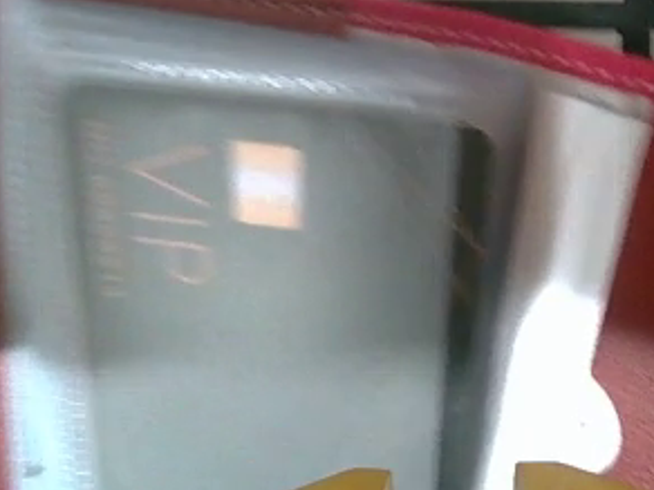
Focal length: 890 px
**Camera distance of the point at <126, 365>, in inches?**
5.1 in.

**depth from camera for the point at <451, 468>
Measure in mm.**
Depth: 123 mm.

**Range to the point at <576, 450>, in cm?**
12.7 cm from the camera.

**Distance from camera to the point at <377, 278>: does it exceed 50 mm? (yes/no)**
Yes

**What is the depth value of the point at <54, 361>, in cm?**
Maybe 13.5 cm.

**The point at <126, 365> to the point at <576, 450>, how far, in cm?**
It comes to 6.5 cm.

